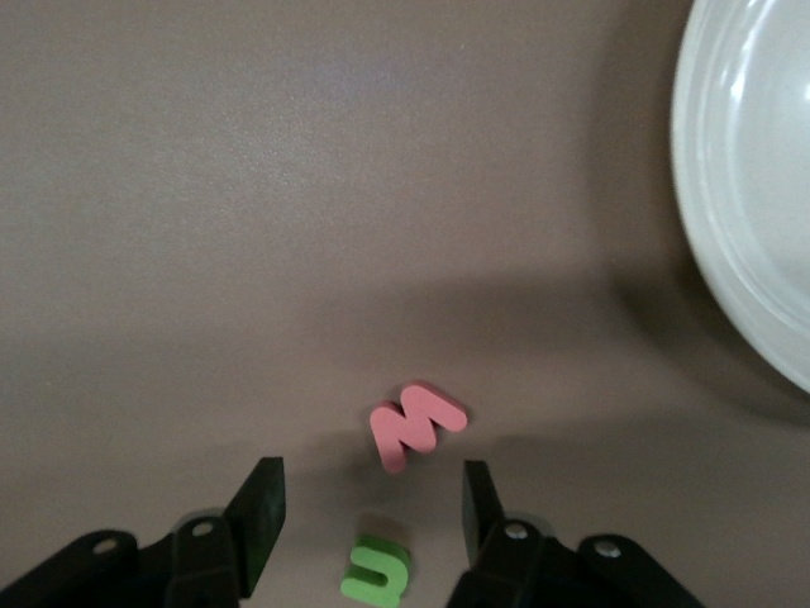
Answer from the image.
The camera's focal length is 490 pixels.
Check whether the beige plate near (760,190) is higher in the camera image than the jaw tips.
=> Yes.
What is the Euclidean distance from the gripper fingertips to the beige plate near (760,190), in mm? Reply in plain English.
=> The beige plate near (760,190) lies roughly 158 mm from the fingertips.
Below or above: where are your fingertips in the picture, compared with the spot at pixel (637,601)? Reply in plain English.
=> In the picture, the fingertips are above the spot at pixel (637,601).
